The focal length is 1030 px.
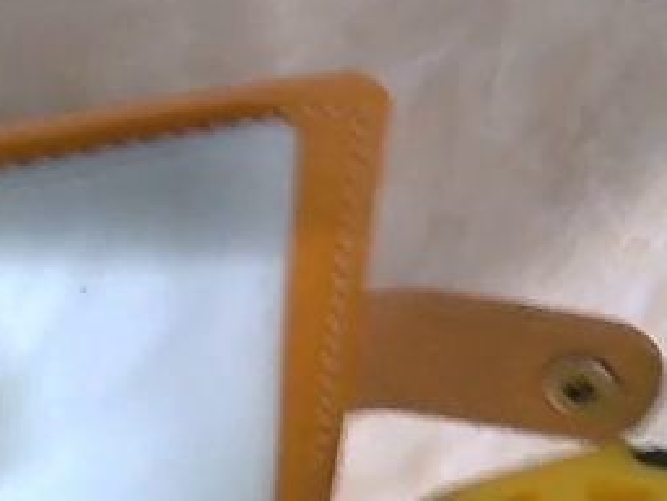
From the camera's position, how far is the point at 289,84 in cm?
14.4

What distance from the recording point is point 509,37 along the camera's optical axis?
0.187 meters

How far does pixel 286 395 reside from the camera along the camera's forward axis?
0.441 ft

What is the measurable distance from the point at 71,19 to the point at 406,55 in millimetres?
66

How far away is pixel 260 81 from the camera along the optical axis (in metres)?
0.139

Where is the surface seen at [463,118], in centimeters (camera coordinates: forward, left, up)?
(18.5, -2.3, 2.4)

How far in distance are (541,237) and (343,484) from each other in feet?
0.236

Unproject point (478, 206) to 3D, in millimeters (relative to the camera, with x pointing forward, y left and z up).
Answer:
(201, -28, 9)

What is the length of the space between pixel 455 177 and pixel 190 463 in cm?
8.4

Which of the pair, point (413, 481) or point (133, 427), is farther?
point (413, 481)

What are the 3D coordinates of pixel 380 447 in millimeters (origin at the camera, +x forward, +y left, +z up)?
(207, -9, -40)

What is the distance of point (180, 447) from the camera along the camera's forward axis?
12.6cm

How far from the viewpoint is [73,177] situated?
100mm

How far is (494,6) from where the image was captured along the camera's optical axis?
0.179 m

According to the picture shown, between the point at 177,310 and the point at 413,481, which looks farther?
the point at 413,481

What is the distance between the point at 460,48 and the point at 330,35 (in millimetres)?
36

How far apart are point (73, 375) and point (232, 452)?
0.099ft

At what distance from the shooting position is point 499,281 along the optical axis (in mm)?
221

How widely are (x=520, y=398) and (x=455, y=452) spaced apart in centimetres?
8.9

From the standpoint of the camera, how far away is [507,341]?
0.147 meters
